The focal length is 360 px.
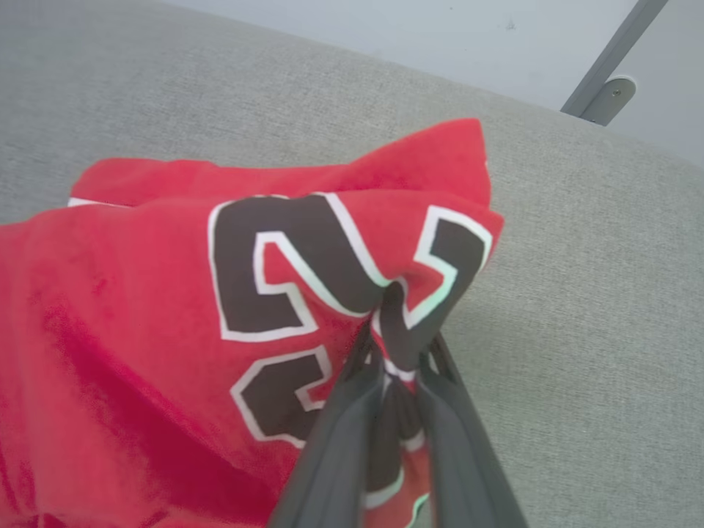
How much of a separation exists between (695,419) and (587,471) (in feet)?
0.271

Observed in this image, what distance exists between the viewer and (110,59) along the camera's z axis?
254 mm

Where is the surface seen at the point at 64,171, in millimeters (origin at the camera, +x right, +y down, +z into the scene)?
(-162, -52, 217)

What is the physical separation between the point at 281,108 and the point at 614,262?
24.5cm

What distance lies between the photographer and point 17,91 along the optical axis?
24.0 centimetres

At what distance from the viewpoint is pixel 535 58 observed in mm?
394

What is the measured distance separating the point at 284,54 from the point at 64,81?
0.141 m

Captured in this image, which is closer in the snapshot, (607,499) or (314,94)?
(607,499)

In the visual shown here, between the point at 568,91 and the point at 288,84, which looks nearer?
the point at 288,84

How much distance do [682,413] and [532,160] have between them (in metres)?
0.186

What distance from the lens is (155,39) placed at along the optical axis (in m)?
0.266

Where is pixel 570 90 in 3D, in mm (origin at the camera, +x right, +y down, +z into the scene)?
(275, -220, 422)

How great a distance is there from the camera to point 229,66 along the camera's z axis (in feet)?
0.846

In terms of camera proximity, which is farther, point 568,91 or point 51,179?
point 568,91

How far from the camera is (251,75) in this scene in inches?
10.07

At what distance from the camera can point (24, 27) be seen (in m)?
0.265

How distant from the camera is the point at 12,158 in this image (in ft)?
0.722

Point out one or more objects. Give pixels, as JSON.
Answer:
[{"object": "garment", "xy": [110, 293]}]
